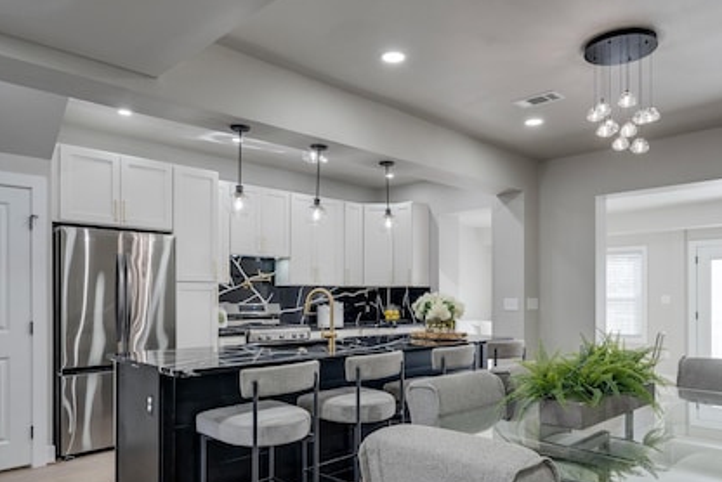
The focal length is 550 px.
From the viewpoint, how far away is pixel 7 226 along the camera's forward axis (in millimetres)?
4015

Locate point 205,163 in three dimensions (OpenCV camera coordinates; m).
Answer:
(-1.60, -0.78, 5.83)

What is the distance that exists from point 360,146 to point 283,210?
2.28 m

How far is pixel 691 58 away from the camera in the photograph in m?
3.34

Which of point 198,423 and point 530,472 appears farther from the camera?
point 198,423

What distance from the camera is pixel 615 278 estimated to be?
8592 millimetres

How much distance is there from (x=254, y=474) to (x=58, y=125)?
274 cm

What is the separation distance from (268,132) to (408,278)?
349cm

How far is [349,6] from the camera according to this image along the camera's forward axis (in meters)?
2.80

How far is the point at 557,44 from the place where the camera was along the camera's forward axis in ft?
10.4

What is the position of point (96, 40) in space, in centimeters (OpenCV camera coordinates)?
(-119, -90, 261)

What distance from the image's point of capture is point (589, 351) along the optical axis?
86.9 inches

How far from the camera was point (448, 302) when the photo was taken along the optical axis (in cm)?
418

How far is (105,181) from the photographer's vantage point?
14.8 feet

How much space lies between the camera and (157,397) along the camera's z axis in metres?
2.79

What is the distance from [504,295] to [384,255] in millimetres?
1684

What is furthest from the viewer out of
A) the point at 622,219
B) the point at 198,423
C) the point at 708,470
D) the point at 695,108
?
the point at 622,219

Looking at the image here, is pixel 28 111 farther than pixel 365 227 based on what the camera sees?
No

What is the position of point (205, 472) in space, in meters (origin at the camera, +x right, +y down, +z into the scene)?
(-0.83, 1.24, 2.85)

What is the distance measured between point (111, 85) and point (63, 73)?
218mm

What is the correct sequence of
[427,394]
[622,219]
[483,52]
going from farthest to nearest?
[622,219] → [483,52] → [427,394]

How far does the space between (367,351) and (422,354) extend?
24.4 inches

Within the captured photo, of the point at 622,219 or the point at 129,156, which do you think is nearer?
the point at 129,156
